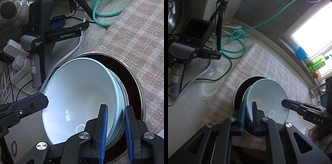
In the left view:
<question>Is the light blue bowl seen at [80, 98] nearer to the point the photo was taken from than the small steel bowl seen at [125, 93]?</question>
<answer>no</answer>
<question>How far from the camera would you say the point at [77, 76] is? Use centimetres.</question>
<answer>~16.9 cm</answer>
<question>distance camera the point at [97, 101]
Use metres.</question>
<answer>~0.161 m</answer>
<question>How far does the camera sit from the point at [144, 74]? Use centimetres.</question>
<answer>~19.8 cm</answer>
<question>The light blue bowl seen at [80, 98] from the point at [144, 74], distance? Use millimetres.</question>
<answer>~106 mm</answer>
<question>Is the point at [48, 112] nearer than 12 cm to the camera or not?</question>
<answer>no</answer>
